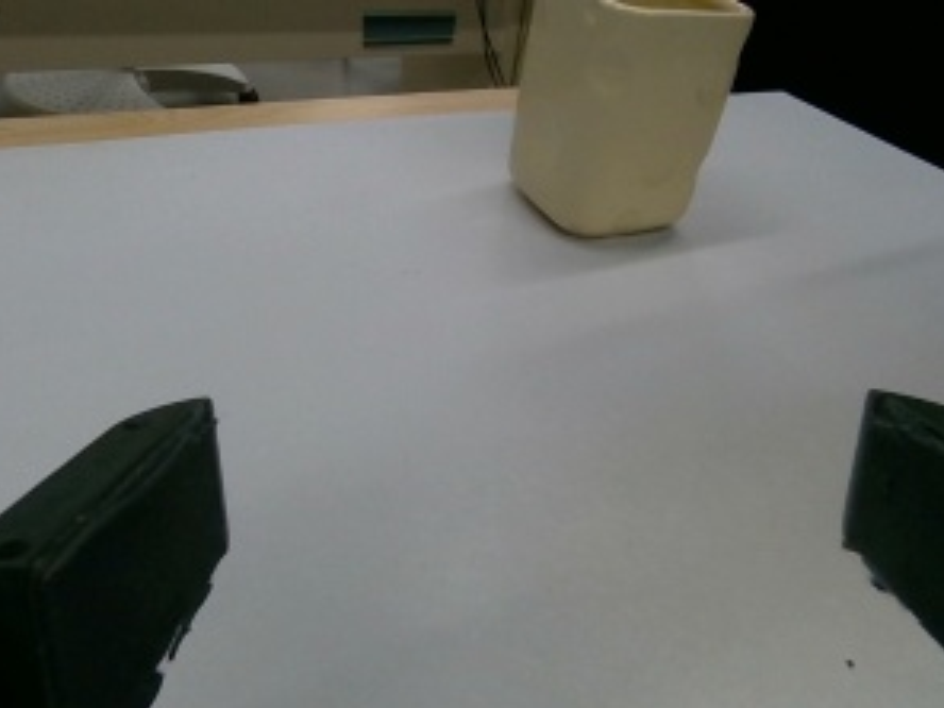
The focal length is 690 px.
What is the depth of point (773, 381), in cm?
28.6
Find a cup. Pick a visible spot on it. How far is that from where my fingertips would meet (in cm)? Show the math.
Where the fingertips would meet: at (521, 428), depth ≈ 11.4 cm
Cup: at (623, 110), depth ≈ 30.8 cm
Forward = object depth - fingertip depth = 30.8 - 11.4 = 19.4 cm
Right of the fingertips ≈ 6.2 cm
Down from the fingertips ≈ -12.9 cm
Straight-line distance = √(forward² + right² + down²) = √(19.4² + 6.2² + (-12.9)²) = 24.1 cm
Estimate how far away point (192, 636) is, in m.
0.178
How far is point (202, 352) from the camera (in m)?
0.261
